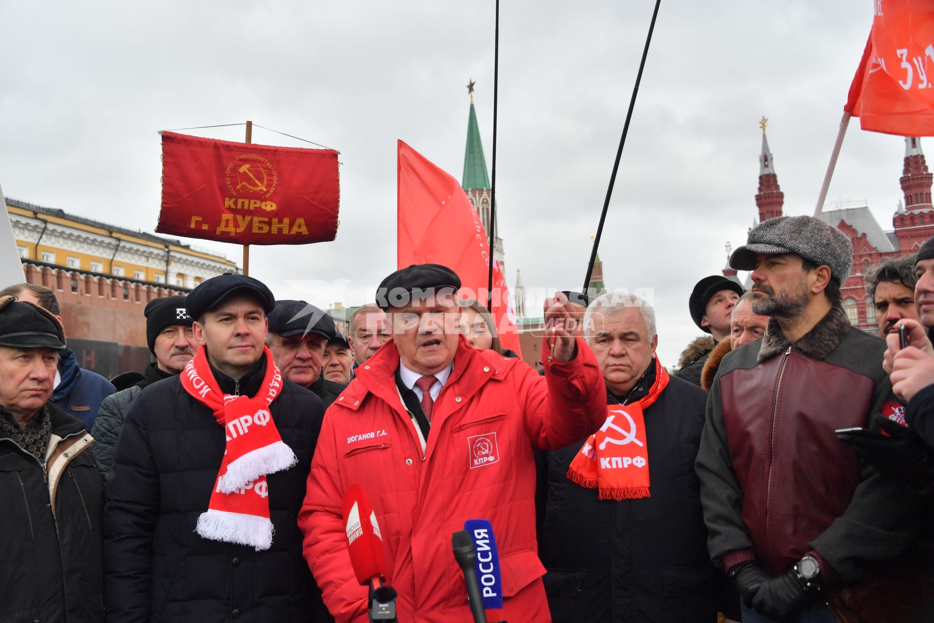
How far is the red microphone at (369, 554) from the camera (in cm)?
188.1
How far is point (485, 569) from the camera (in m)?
2.025
